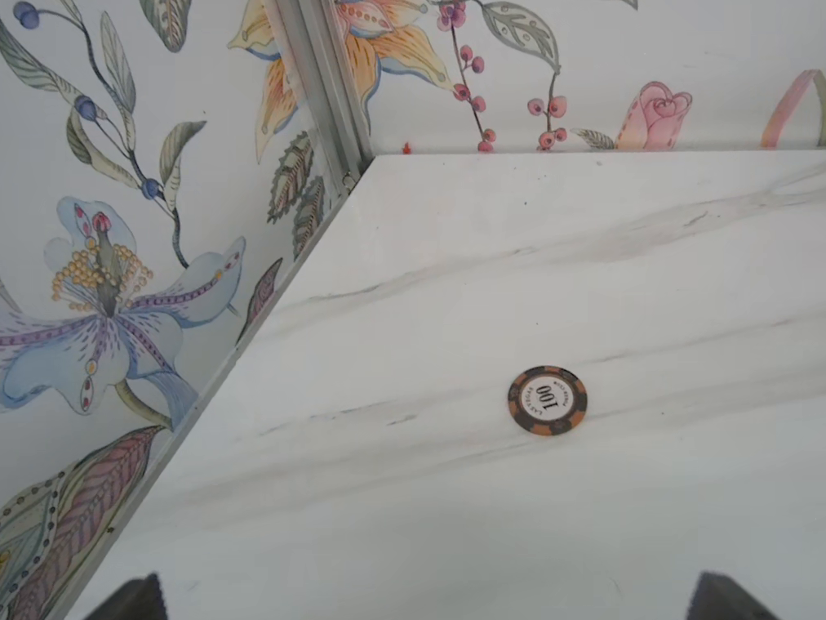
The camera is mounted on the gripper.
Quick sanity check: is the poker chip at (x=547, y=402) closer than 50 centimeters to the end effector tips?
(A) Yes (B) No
(A) Yes
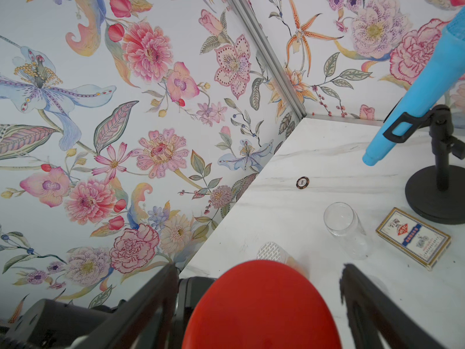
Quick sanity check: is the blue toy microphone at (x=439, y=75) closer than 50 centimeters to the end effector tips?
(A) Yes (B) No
(A) Yes
